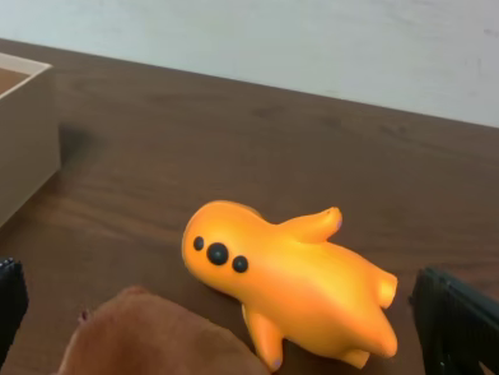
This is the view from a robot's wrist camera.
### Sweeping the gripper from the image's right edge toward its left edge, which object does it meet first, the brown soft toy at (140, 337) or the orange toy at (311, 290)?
The orange toy

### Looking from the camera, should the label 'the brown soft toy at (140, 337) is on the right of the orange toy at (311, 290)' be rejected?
Yes

